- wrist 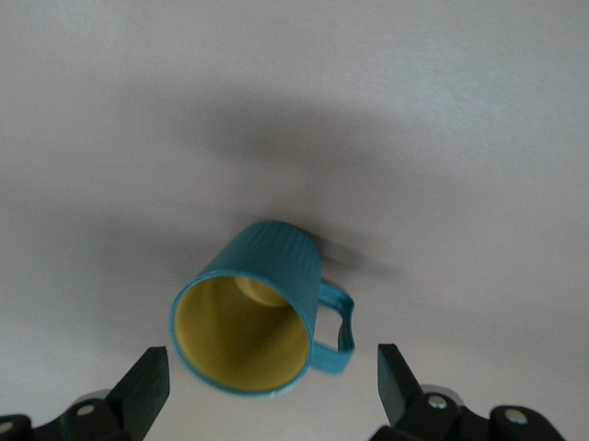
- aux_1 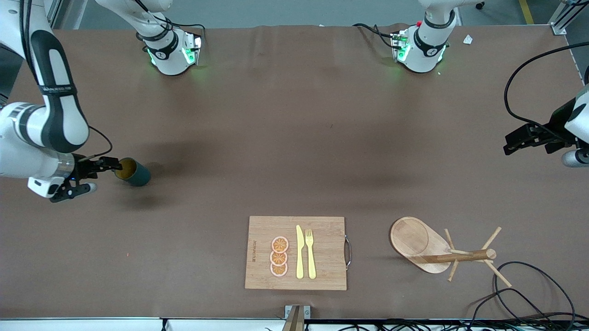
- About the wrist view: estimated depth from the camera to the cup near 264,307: 29 cm
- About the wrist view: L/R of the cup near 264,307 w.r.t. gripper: Left
